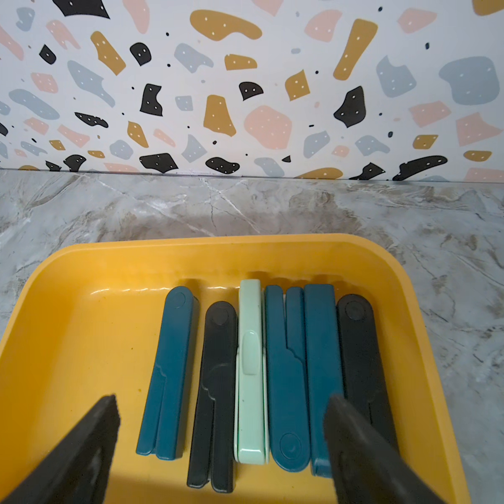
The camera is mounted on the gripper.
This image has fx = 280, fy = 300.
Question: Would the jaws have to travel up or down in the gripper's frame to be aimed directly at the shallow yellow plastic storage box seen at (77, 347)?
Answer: Go down.

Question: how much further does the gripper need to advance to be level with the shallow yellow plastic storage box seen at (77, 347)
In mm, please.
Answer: About 170 millimeters.

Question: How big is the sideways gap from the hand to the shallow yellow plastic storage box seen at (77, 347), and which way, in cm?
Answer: 16.1 centimeters left, approximately.

